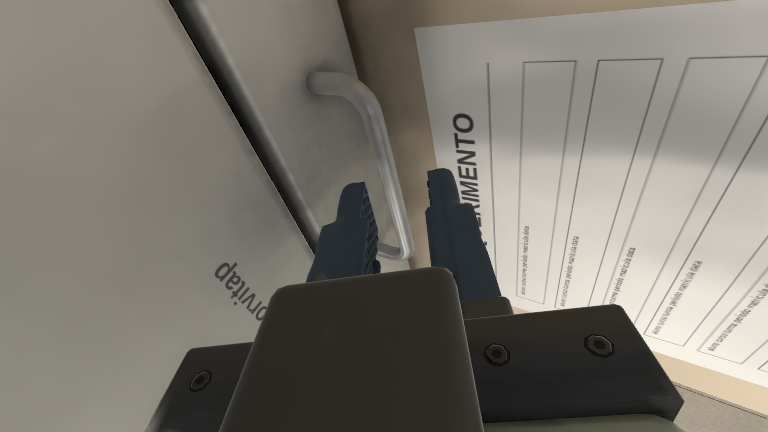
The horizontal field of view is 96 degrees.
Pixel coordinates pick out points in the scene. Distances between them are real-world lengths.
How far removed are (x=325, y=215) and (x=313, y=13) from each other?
0.092 metres

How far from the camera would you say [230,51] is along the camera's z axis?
0.387 feet

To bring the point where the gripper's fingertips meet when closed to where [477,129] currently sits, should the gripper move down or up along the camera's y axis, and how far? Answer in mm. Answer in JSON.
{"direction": "up", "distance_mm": 37}

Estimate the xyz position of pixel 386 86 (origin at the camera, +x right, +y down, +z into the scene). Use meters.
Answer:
(0.001, -0.069, 0.185)

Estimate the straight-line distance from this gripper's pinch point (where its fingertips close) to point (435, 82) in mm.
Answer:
62

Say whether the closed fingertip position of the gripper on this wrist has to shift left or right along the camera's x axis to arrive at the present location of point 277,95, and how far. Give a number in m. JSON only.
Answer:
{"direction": "left", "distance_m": 0.050}

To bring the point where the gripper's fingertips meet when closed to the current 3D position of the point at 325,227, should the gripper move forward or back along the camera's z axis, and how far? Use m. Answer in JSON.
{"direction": "back", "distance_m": 0.030}

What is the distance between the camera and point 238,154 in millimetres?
131

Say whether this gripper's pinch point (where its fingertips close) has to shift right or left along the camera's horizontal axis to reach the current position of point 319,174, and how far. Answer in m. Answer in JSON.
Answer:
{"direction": "left", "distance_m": 0.040}

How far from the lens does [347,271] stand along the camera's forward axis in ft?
0.350

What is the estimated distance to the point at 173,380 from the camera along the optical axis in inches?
2.94

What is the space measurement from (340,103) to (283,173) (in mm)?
47

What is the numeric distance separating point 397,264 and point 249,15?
0.195m

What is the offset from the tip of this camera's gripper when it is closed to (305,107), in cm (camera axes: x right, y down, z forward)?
(-4.2, -4.1, -0.5)

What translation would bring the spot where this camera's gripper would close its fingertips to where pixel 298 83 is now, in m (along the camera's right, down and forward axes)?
(-0.044, -0.050, -0.012)

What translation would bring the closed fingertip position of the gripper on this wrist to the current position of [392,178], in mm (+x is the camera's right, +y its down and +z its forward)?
(-4, -12, 11)

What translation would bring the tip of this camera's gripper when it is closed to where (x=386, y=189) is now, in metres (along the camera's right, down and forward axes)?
(-0.007, -0.007, 0.016)

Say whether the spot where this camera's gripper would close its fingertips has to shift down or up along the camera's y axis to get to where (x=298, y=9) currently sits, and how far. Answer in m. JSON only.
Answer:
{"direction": "up", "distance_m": 0.076}

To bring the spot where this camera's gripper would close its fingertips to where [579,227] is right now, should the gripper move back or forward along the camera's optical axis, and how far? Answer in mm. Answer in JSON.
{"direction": "forward", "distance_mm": 29}

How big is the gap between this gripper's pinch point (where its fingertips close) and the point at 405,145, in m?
0.062
